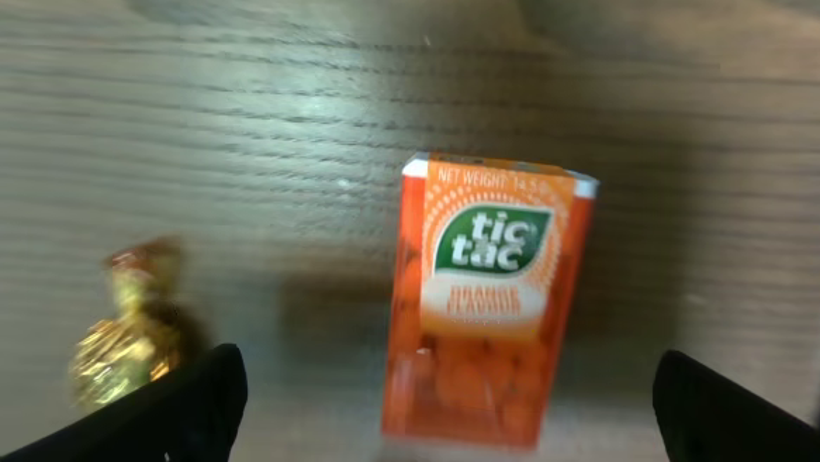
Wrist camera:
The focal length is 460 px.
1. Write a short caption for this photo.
A Tic Tac pack and a shiny gold-wrapped item lie in front of a black gripper.
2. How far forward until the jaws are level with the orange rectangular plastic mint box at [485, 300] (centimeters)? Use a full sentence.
The orange rectangular plastic mint box at [485, 300] lies ahead of the gripper tips, along the gripper axis, by 0.6 centimeters.
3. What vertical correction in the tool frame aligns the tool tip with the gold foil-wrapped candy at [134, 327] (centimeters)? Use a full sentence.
From the hand camera's perspective, the gold foil-wrapped candy at [134, 327] is offset from the gripper centerline by 0.6 centimeters up.
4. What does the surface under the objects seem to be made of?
It seems to be made of wood, with visible grain lines.
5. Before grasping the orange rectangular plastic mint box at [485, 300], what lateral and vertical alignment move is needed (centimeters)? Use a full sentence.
Relative to where the gripper currently aims, the orange rectangular plastic mint box at [485, 300] lies 0.9 centimeters right and 1.6 centimeters up.
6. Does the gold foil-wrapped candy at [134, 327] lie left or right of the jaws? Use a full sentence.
Measured against the claw, the gold foil-wrapped candy at [134, 327] lies left.
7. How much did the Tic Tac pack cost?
Can't tell from the photo.
